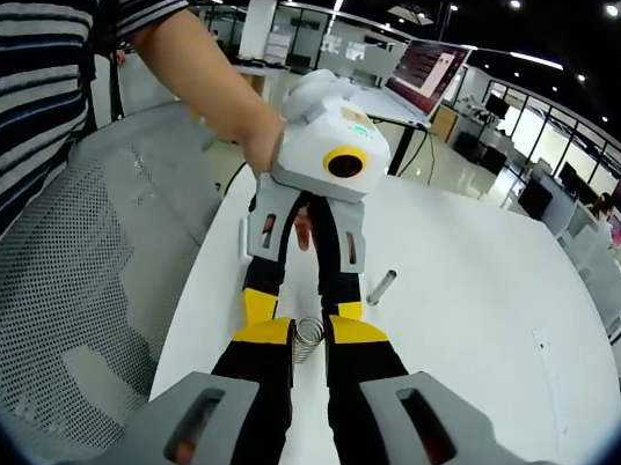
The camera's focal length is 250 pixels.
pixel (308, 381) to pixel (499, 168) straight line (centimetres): 556.1
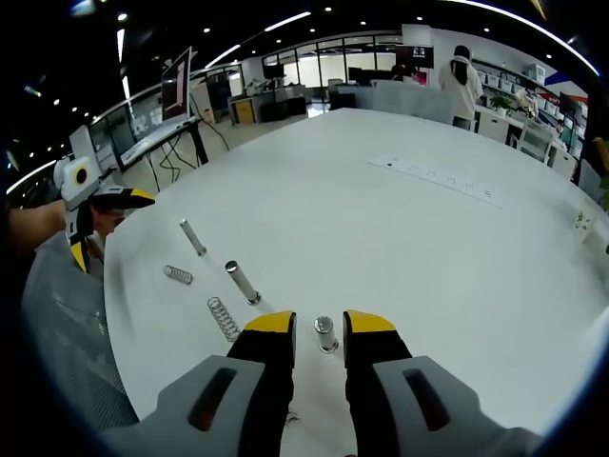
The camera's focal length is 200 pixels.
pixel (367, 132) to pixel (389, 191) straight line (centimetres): 36.2
